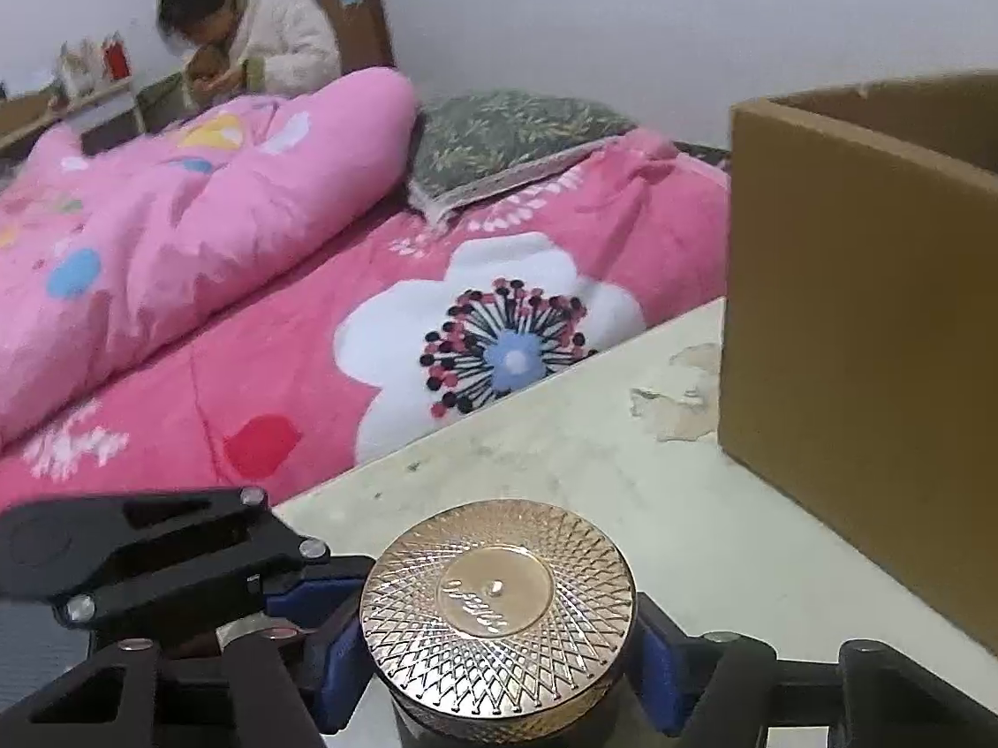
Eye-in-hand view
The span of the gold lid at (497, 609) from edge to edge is 4.6 cm.
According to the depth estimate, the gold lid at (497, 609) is 11.0 cm from the camera.
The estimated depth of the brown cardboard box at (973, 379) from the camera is 11.5 cm.
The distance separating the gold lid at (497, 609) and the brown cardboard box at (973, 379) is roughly 11.0 cm.
